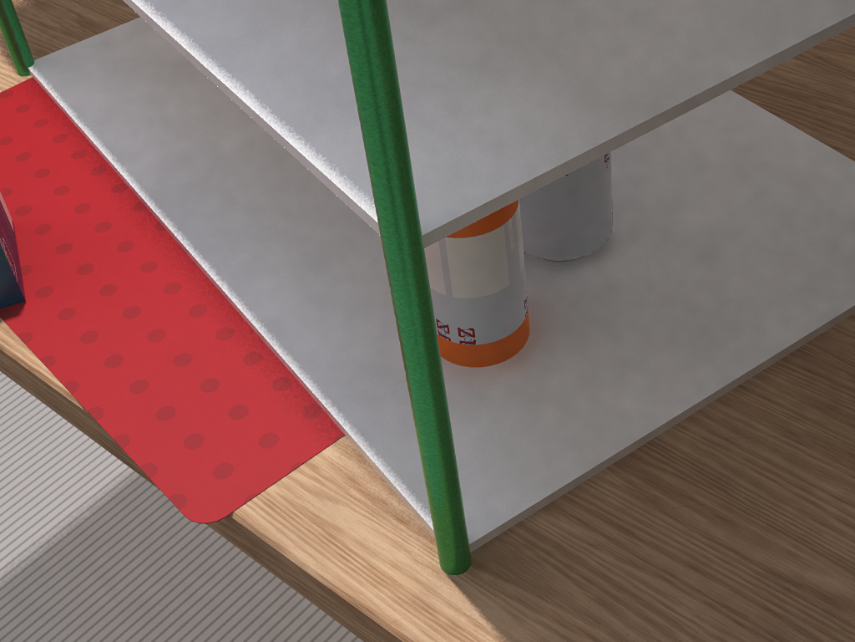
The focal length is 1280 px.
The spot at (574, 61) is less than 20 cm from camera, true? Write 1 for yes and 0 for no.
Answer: 0
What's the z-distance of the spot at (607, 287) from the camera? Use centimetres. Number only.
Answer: 63.5
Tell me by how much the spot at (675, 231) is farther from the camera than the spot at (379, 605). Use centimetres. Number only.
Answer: 13.9
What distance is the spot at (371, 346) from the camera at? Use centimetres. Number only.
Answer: 62.4
